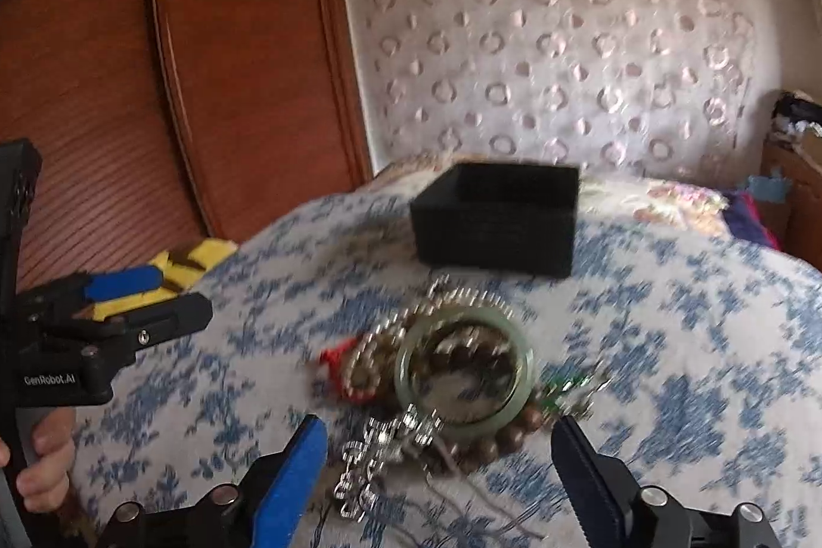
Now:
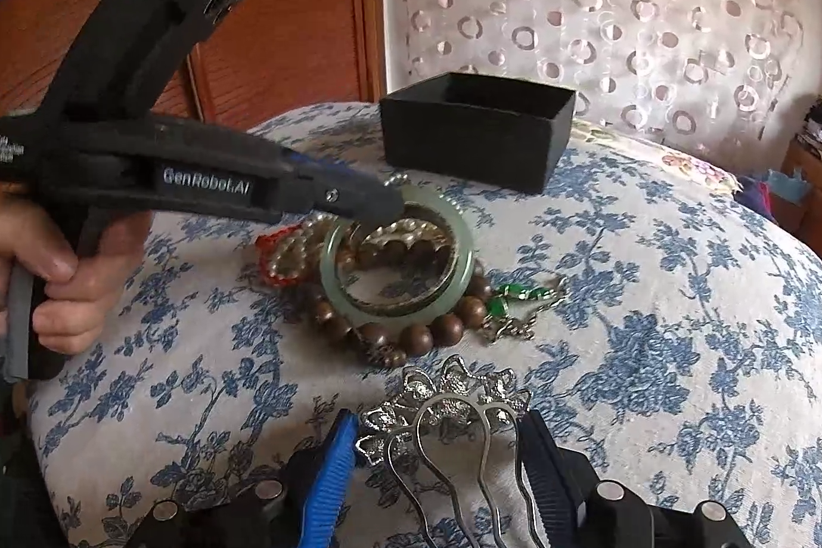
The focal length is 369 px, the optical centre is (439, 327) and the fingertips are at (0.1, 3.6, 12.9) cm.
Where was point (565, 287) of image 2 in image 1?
[611, 368]
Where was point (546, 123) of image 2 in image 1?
[568, 217]
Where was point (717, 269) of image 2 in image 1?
[729, 315]
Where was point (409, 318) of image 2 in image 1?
[480, 428]
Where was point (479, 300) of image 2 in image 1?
[535, 407]
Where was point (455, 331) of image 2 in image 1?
[517, 439]
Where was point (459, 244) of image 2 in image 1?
[517, 349]
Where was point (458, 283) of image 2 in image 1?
[523, 389]
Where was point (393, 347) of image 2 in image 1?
[467, 459]
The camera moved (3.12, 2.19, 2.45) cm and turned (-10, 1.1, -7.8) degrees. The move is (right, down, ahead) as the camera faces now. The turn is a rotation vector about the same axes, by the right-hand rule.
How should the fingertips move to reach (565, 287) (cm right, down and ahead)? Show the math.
Same point in image 1: (611, 368)
Lens distortion: too large to triangulate
Depth: about 17.8 cm
Right of the camera: about 6.4 cm
Down from the camera: about -2.0 cm
From the fingertips = (right, down, depth) - fingertips = (6.4, -2.0, 17.8) - (0.1, 3.6, 12.9) = (6.3, -5.6, 4.9) cm
Between the fingers? no
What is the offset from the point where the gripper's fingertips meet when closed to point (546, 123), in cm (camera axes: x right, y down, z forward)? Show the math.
Same point in image 1: (568, 217)
Lens distortion: significant, but it mostly cancels in the depth
Corrected for the turn = (568, 217) rotated by (10, -1.1, 7.8) degrees = (587, 163)
Disparity in x = 587 - 546 = 41 px
Pixels from centre = 587 - 439 = 148 px
Depth = (focal length * move right - pixels from centre * move ahead) / disparity = (369 * 3.12 - 148 * 2.45) / 41 = (1151.28 - 362.6) / 41 = 788.68 / 41 = 19.2 cm
Right of the camera: about 6.5 cm
Down from the camera: about -12.4 cm
From the fingertips = (right, down, depth) - fingertips = (6.5, -12.4, 19.2) - (0.1, 3.6, 12.9) = (6.4, -16.0, 6.3) cm
Between the fingers? no
